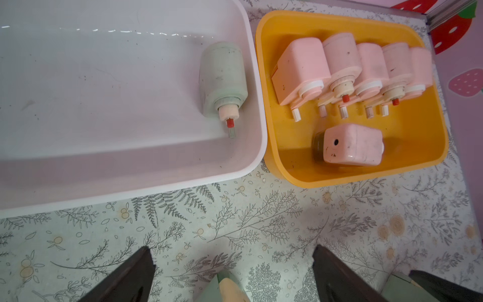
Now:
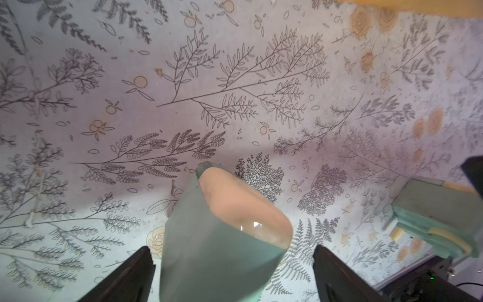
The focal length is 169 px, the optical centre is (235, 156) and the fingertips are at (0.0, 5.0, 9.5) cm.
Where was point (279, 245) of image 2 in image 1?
out of view
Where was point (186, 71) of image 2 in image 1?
[221, 222]
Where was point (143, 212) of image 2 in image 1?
out of view
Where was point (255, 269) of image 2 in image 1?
out of view
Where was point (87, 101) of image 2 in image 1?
[177, 244]
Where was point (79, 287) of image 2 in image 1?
out of view
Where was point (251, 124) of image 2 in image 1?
[256, 245]
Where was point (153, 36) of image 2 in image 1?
[207, 209]
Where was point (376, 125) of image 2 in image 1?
[344, 234]
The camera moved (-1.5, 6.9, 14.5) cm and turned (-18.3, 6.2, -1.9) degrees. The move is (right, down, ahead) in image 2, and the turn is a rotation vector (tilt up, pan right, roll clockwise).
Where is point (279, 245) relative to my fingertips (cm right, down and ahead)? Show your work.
In image 1: out of view, so can't triangulate
Depth by eye: about 8.1 cm
Right of the camera: about 2.1 cm
Down from the camera: about 4.0 cm
Offset = (right, down, depth) - fingertips = (2.1, 4.0, 8.1) - (0.0, 5.0, 9.5) = (2.1, -1.0, -1.4) cm
Would the fingertips close on that exact spot? maybe
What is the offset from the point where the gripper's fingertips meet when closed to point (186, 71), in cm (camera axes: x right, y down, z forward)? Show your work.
In image 1: (221, 222)
Lens distortion: small, but non-square pixels can throw off triangulation
Depth by eye: about 13.0 cm
Right of the camera: about -3.8 cm
Down from the camera: about -6.1 cm
Offset = (right, down, depth) - fingertips = (-3.8, -6.1, 13.0) - (0.0, 5.0, 9.5) = (-3.8, -11.1, 3.5) cm
Would the fingertips close on that exact spot? no
